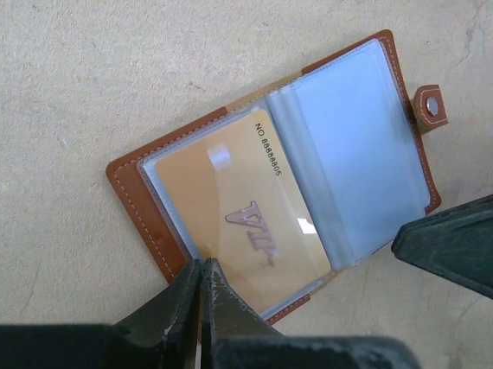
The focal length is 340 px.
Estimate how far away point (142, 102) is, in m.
0.15
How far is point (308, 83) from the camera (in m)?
0.15
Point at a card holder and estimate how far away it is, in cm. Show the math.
Position in the image: (340, 116)
Endpoints: (155, 260), (446, 117)
Size in pixels = √((446 − 155)² + (260 − 117)²) = 324 px
Real size ≈ 16.2 cm
Distance from the camera = focal length × real size / size in pixels = 340 × 16.2 / 324 = 17.0 cm
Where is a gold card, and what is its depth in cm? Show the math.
Position in the image: (230, 185)
Endpoints: (207, 135), (289, 296)
Size in pixels = √((289 − 207)² + (296 − 135)²) = 181 px
Real size ≈ 8.5 cm
Distance from the camera = focal length × real size / size in pixels = 340 × 8.5 / 181 = 16.0 cm
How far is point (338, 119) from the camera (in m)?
0.16
